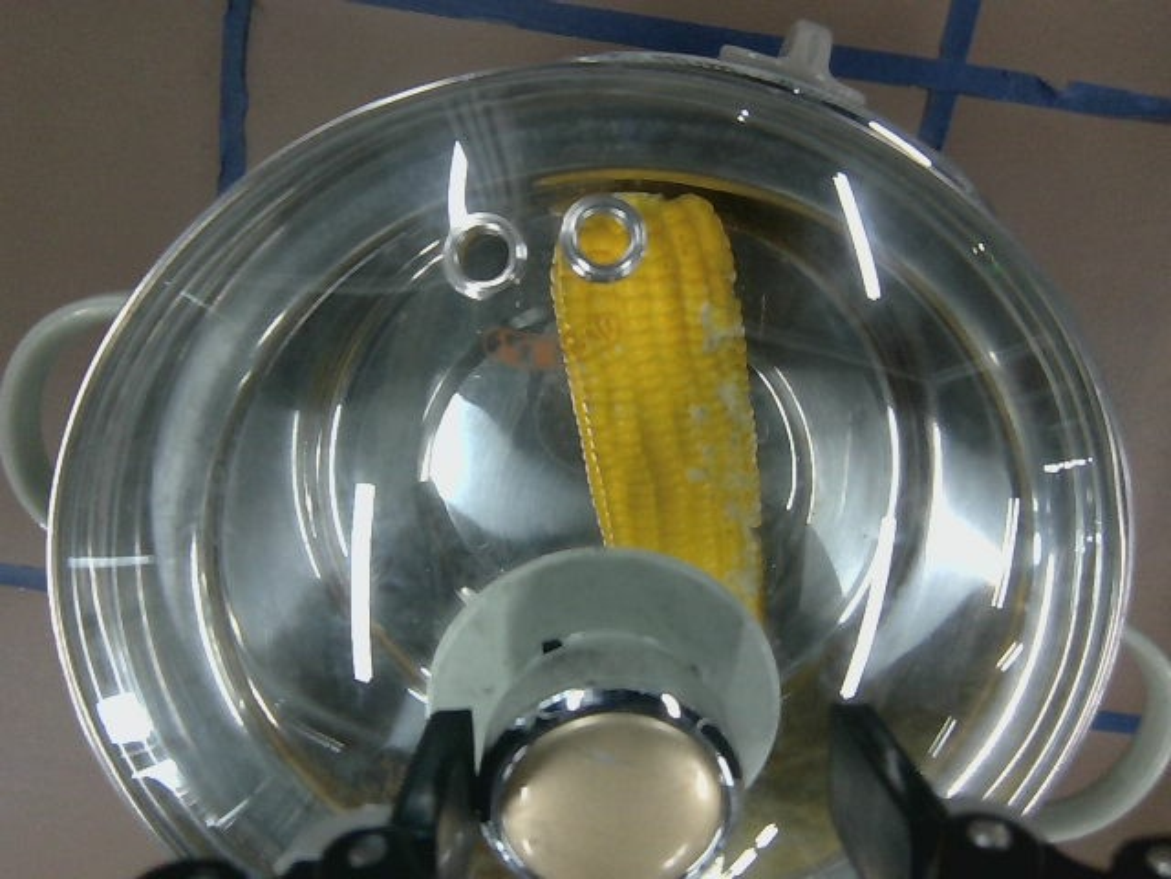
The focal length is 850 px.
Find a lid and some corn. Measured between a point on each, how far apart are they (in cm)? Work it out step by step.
Lid: pixel (332, 416), depth ≈ 22.9 cm
Corn: pixel (652, 339), depth ≈ 21.8 cm
Difference in the image plane ≈ 8.8 cm
Depth difference = 22.9 - 21.8 = 1.1 cm
Distance = sqrt(difference in the image plane^2 + depth difference^2) = sqrt(8.8^2 + 1.1^2) = 8.9 cm
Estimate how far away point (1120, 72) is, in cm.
28.8
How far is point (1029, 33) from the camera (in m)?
0.285
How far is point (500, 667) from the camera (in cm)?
15.9
